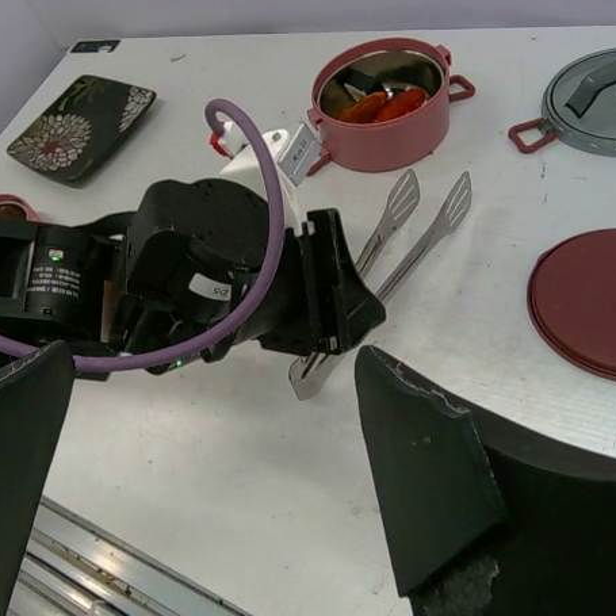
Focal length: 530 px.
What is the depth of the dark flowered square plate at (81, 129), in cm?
82.4
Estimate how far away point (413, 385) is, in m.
0.110
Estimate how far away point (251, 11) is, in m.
0.789
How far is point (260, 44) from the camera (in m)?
0.791
